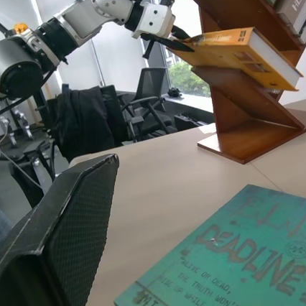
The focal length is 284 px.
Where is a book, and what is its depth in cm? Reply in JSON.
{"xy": [245, 48], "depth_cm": 42.7}
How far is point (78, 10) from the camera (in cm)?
42.9
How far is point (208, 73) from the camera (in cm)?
58.0
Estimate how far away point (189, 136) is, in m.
0.74
